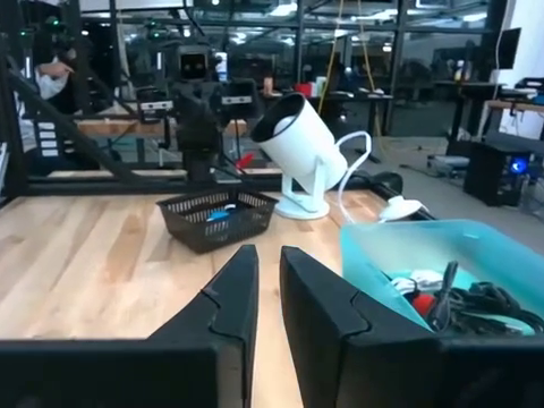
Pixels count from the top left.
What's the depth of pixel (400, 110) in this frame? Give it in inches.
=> 193 in
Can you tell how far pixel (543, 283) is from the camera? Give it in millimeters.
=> 390 mm
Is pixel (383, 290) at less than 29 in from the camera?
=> yes
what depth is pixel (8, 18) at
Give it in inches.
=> 24 in
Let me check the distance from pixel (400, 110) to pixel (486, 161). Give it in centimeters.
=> 190 cm
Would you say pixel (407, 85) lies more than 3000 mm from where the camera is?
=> yes
